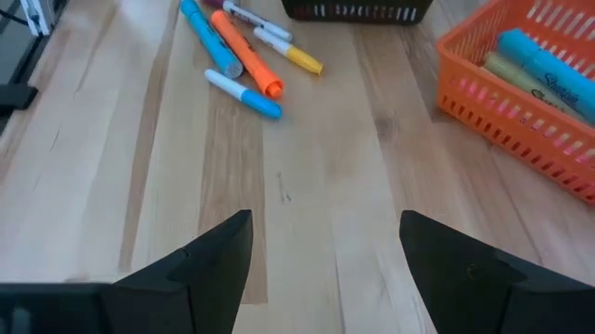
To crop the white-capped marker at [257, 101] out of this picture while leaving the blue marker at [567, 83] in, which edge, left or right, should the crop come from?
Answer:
Left.
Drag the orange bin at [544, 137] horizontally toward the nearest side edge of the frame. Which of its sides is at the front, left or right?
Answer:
Right.
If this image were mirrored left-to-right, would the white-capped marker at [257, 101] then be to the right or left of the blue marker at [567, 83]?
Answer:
Right.
